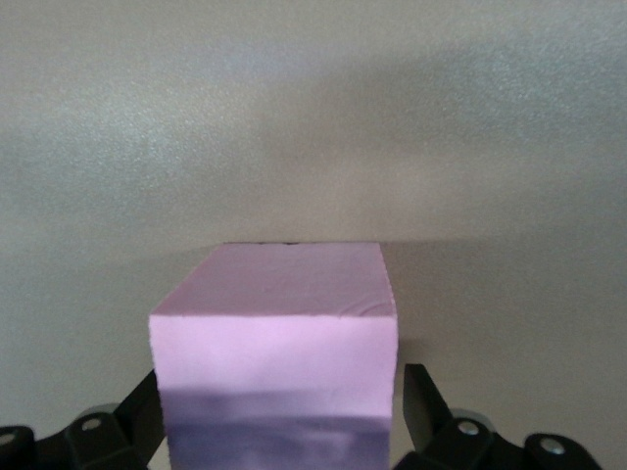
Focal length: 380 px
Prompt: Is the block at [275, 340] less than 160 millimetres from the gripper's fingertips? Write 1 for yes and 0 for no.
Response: 1

